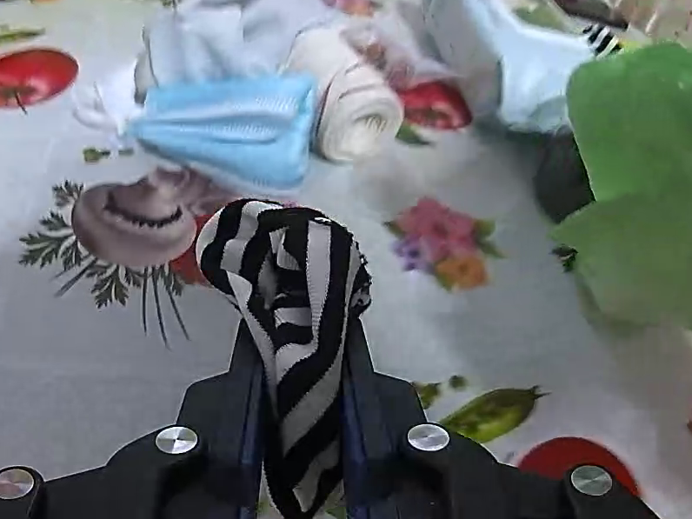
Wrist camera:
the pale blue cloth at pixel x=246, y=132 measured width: 4.8 centimeters
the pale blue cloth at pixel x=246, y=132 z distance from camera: 22.5 centimeters
